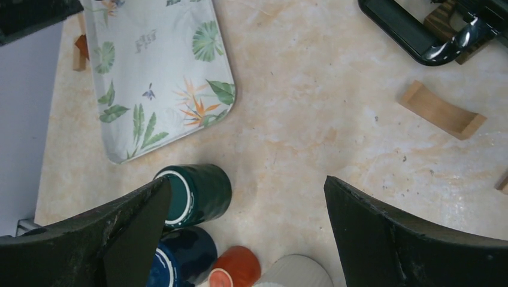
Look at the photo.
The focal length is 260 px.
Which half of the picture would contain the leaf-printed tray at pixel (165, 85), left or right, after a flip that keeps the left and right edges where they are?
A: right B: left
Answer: B
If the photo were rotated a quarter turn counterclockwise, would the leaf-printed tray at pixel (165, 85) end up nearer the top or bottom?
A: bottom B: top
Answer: A
